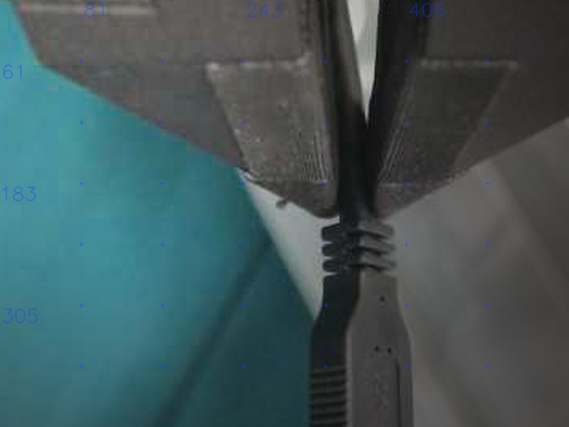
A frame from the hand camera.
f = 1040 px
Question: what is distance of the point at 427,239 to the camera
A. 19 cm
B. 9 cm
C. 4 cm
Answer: A. 19 cm

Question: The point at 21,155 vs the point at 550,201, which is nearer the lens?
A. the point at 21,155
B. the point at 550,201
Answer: B. the point at 550,201

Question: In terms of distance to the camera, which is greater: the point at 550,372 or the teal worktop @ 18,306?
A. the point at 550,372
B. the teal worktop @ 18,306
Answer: B. the teal worktop @ 18,306

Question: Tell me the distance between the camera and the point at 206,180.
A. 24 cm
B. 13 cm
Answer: A. 24 cm

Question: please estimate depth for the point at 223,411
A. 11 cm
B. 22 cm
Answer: B. 22 cm

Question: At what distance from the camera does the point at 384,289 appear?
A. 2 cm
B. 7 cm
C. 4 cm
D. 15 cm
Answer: D. 15 cm

